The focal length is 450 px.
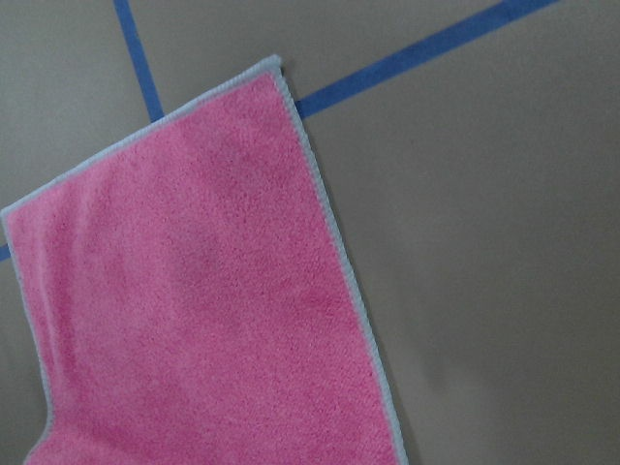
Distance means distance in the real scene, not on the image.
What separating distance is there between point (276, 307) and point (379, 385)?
64mm

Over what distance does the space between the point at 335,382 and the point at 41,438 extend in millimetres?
227

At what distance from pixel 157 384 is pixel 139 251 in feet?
0.265

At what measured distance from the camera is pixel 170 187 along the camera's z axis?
25.8 centimetres

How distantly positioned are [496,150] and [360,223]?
0.068 m

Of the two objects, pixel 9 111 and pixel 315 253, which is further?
pixel 9 111

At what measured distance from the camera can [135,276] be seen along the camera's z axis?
272mm

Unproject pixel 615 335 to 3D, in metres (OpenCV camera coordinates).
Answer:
(0.122, 0.042, 0.178)

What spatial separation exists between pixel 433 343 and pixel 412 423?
0.041 m

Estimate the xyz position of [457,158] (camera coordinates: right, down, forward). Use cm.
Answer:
(6.5, -3.2, 19.8)

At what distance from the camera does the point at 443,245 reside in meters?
0.202

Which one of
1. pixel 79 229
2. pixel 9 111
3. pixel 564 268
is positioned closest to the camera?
pixel 564 268

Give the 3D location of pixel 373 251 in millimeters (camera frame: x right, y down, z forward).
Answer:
(30, 10, 215)

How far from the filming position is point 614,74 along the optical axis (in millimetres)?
173

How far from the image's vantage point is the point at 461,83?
0.195 meters

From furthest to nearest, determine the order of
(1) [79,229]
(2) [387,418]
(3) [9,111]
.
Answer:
(3) [9,111] > (1) [79,229] > (2) [387,418]

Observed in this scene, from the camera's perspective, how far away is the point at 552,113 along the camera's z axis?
182 millimetres

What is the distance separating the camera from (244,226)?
0.787 feet

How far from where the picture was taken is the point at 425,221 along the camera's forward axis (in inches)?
8.06

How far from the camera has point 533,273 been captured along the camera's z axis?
0.619 ft

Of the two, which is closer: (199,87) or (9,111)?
(199,87)

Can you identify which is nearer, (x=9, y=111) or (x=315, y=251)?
(x=315, y=251)

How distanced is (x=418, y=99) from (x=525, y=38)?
1.90 inches
